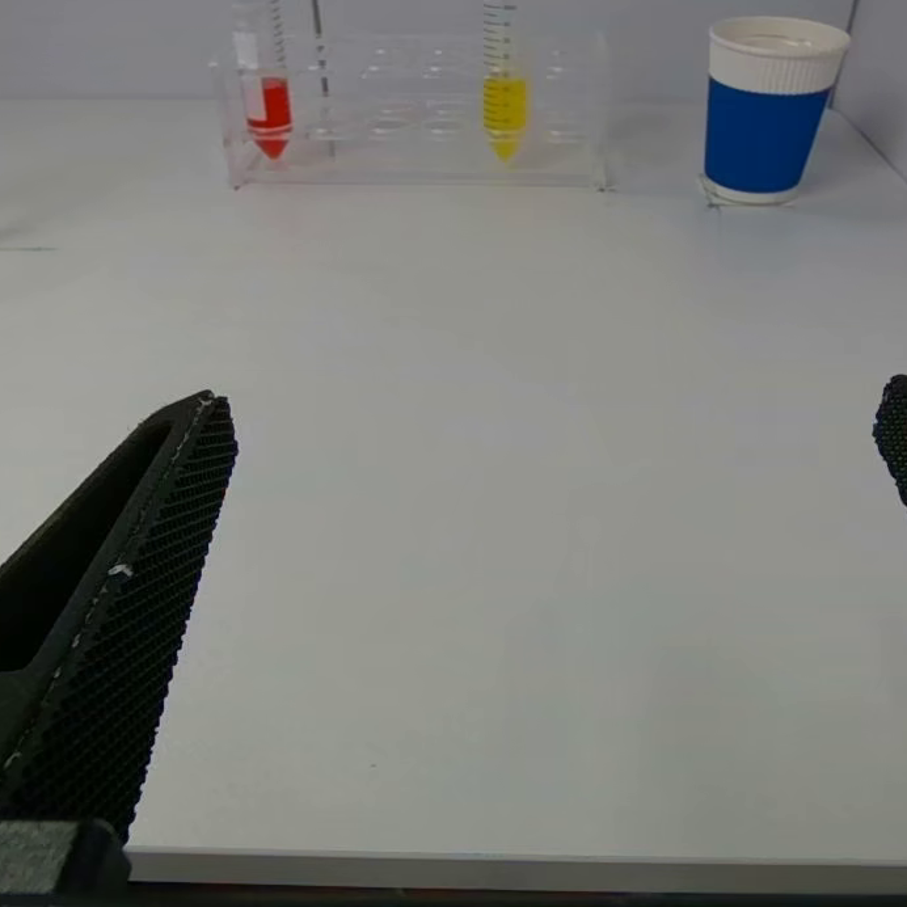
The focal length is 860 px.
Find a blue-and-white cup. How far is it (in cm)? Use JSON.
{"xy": [777, 53], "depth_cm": 45.6}
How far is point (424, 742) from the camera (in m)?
0.236
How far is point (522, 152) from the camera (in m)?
0.542
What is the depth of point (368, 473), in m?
0.324
